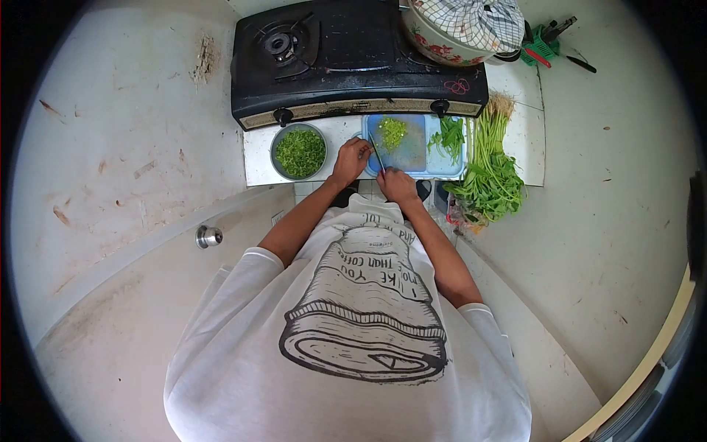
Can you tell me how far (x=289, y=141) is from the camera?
1.905 feet

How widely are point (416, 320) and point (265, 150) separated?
2.077ft

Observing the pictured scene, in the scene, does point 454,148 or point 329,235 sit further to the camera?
point 454,148

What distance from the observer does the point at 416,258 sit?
418 mm

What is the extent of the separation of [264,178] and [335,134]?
261 mm

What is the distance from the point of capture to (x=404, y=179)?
22.26 inches

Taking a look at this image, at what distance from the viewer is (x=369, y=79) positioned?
465 millimetres

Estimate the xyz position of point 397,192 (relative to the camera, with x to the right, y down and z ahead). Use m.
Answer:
(0.096, -0.090, 0.550)

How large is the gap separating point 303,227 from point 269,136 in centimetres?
37.9

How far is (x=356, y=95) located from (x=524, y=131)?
616 millimetres

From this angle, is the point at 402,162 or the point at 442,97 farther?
the point at 402,162

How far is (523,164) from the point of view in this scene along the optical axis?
641 mm

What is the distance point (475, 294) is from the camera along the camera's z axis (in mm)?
367

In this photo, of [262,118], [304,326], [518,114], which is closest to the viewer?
[304,326]

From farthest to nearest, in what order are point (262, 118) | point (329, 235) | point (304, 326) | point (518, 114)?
point (518, 114) > point (262, 118) > point (329, 235) > point (304, 326)

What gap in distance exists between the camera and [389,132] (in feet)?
1.92

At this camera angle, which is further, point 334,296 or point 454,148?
point 454,148

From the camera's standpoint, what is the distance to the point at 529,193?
732 mm

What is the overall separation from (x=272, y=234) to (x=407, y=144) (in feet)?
1.46

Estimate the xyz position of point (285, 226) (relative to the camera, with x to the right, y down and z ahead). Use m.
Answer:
(-0.136, -0.005, 0.405)

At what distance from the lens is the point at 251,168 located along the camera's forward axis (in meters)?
0.65

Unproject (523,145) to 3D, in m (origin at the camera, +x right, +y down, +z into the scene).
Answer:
(0.596, -0.303, 0.618)

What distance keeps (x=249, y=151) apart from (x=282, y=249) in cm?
43.7
